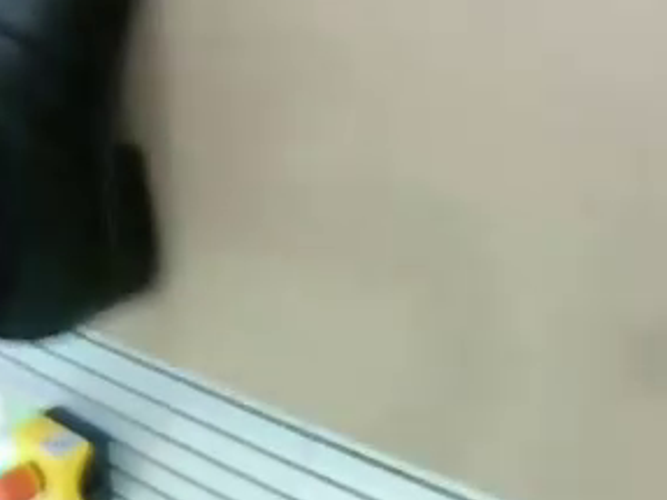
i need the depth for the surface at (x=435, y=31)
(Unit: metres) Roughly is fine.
0.28 m
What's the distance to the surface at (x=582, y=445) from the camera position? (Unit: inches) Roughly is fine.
11 in
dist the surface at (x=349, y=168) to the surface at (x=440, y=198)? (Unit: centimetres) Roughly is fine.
4 cm
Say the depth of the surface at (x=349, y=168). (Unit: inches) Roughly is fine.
12 in
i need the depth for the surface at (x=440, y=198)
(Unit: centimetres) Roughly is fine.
30 cm
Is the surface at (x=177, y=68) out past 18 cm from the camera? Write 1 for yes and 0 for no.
1
